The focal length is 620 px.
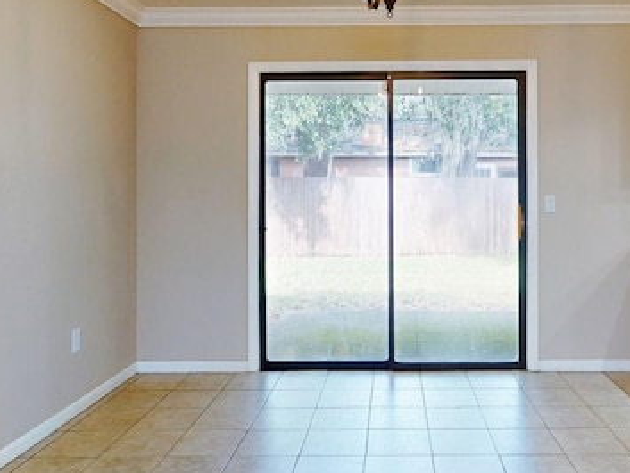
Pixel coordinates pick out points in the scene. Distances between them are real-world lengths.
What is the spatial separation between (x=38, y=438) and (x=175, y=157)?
6.18ft

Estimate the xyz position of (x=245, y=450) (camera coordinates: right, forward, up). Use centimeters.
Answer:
(-32, 312, -102)

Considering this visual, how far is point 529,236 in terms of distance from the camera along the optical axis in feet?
13.5

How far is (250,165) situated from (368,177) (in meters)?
0.81

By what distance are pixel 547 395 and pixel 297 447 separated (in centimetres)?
158

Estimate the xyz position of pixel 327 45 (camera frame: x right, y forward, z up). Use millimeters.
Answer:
(90, 4171, 1312)

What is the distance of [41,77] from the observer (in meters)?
3.22

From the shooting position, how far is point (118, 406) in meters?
3.83

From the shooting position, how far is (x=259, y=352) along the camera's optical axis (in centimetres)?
440

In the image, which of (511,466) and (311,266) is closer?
(511,466)

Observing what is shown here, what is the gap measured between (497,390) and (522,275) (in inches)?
32.6

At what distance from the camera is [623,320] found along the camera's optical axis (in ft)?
13.3

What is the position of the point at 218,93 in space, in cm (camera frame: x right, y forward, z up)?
(-65, 428, 98)

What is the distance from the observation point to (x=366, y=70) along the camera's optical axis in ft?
13.7

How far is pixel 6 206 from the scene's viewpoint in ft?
9.87

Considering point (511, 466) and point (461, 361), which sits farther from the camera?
point (461, 361)

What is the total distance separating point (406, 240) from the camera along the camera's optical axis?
14.0ft

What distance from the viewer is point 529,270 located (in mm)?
4126

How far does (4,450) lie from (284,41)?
2.83 m

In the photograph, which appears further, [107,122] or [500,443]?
[107,122]

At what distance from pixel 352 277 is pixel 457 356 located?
3.02 ft
